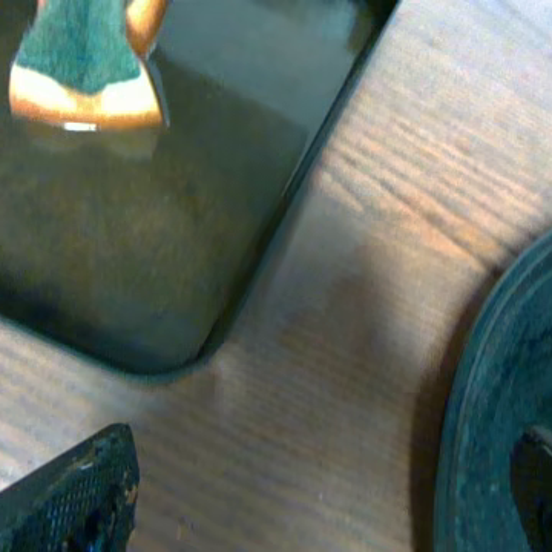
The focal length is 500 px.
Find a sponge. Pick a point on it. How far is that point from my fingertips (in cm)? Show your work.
Where the fingertips would meet: pixel (321, 453), depth ≈ 9.5 cm
Sponge: pixel (78, 77), depth ≈ 19.3 cm
Forward = object depth − fingertip depth = 19.3 − 9.5 = 9.8 cm
Right of the fingertips ≈ -9.6 cm
Down from the fingertips ≈ -11.2 cm
Distance = √(forward² + right² + down²) = √(9.8² + (-9.6)² + (-11.2)²) = 17.7 cm
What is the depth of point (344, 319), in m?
0.21
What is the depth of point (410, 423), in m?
0.20
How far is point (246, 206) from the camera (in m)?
0.22
